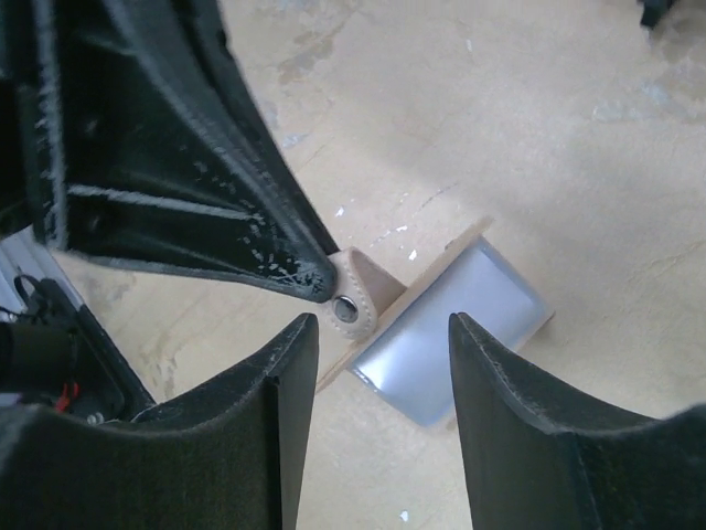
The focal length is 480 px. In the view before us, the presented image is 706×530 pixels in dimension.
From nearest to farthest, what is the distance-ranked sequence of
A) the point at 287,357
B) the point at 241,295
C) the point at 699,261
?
the point at 287,357 < the point at 699,261 < the point at 241,295

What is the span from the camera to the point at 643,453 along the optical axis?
41mm

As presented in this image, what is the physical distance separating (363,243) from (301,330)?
225 millimetres

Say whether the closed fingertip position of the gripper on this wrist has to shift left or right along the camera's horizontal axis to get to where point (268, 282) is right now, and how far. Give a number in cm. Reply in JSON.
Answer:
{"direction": "left", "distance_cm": 3.6}

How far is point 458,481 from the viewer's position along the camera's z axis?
27.7 centimetres

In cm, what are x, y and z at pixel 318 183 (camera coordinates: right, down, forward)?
(-2.6, -6.3, 37.8)

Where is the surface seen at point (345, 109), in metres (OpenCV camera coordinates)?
(-0.005, -0.122, 0.380)

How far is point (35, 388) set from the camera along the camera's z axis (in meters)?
0.437

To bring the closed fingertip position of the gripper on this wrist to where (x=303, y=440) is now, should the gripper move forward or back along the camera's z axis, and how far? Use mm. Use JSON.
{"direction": "back", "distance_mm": 25}

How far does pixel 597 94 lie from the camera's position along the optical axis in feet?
0.928

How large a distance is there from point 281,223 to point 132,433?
104mm

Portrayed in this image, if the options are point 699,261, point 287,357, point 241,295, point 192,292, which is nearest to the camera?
point 287,357

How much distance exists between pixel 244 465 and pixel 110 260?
0.096m

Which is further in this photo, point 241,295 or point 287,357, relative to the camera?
point 241,295

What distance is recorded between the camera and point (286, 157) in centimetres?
40.1

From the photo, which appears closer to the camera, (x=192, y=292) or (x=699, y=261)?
(x=699, y=261)

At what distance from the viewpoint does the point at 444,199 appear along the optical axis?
320 mm

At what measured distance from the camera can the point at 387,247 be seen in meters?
0.334

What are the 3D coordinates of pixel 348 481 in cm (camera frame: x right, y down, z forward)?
(-0.3, 14.3, 31.3)

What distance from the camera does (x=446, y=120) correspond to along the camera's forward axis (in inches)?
13.07

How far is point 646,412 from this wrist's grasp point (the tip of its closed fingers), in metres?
0.177

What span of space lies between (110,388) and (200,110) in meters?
0.385

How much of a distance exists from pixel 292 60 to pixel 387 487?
0.349m

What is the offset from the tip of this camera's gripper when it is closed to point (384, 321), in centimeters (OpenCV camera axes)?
(0.2, 0.2, 1.6)

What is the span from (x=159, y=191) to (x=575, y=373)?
0.749 ft

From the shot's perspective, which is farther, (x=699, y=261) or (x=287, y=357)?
(x=699, y=261)

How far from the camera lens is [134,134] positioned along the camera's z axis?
0.135 m
